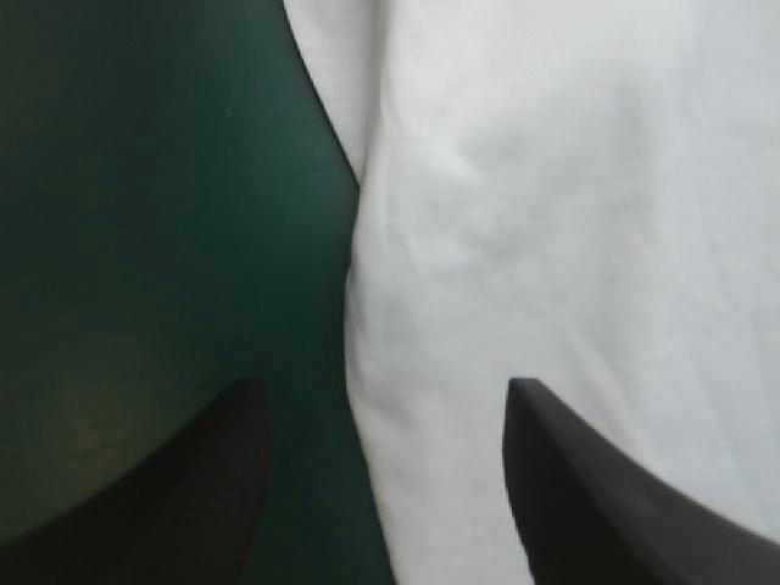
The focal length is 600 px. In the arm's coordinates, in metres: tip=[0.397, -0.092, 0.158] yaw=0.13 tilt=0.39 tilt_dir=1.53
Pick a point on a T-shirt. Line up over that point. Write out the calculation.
T-shirt: pixel (564, 161)
Where the gripper would land: (375, 366)
Error right in the image ≈ 0.063 m
Error up in the image ≈ 0.064 m
Image right, in the arm's axes = (cos(yaw), sin(yaw)) = (cos(0.13), sin(0.13)) = (0.992, 0.130)
Image up, in the arm's axes = (-sin(yaw), cos(yaw)) = (-0.130, 0.992)
Move = error right × image right + error up × image up = 0.063 × (0.992, 0.130) + 0.064 × (-0.130, 0.992) = (0.054, 0.072) m
New position = tip + move = (0.397, -0.092) + (0.054, 0.072) = (0.451, -0.020) m
Distance to move = √(0.054² + 0.072²) = 0.090 m
Lined up before moving (within 0.02 m)? 0.090 ≥ 0.02, so no
